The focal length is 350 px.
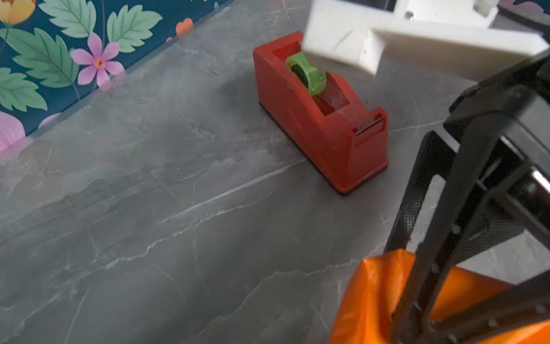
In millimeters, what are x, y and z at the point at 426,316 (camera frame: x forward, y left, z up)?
(109, -51, -46)

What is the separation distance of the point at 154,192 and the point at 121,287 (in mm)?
84

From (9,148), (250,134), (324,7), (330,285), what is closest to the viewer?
(324,7)

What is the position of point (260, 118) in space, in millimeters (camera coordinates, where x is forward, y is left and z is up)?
(388, 13, 55)

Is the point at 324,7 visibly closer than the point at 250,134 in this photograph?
Yes

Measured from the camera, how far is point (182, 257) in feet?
0.985

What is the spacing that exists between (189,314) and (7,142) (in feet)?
0.952

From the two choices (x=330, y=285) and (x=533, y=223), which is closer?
(x=533, y=223)

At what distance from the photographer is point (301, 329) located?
25.3cm

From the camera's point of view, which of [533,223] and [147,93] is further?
[147,93]

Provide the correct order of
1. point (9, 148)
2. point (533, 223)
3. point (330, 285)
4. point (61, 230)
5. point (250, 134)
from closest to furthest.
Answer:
point (533, 223), point (330, 285), point (61, 230), point (250, 134), point (9, 148)

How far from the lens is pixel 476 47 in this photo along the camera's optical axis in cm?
11.1

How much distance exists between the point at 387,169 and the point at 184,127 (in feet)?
0.711

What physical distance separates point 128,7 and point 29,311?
33.6 centimetres

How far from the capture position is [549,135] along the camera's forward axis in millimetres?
83

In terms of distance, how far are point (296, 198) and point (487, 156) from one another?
236 mm

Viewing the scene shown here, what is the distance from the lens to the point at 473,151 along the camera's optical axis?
0.096m

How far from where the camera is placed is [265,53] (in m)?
0.340

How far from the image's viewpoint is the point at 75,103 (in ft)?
1.483

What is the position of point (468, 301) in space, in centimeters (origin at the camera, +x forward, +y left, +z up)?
(11.8, -7.2, -4.5)

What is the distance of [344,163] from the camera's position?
28.9 centimetres

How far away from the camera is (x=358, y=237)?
29.0cm

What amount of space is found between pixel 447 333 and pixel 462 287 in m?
0.021
